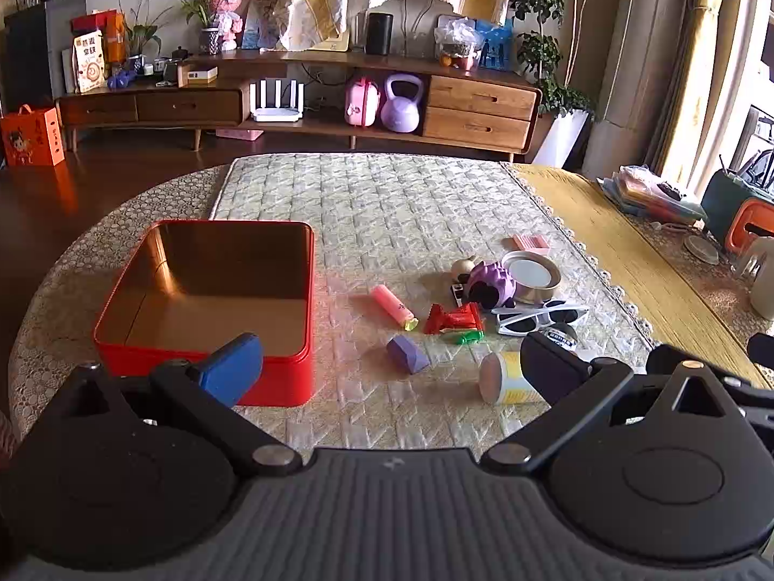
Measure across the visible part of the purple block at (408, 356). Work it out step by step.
Physical span ≈ 3.8 cm
Edges: (392, 338), (420, 370)
Span in the image = sqrt((420 - 392)^2 + (370 - 338)^2) = 43 px
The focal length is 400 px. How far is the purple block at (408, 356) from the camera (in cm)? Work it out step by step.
Distance from the camera = focal length * physical span / span in the image = 400 * 3.8 / 43 = 35.3 cm
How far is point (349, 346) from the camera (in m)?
0.36
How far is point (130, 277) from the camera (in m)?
0.33
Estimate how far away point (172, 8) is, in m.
1.64
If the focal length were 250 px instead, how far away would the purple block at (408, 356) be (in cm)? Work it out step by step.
Distance from the camera = focal length * physical span / span in the image = 250 * 3.8 / 43 = 22.1 cm
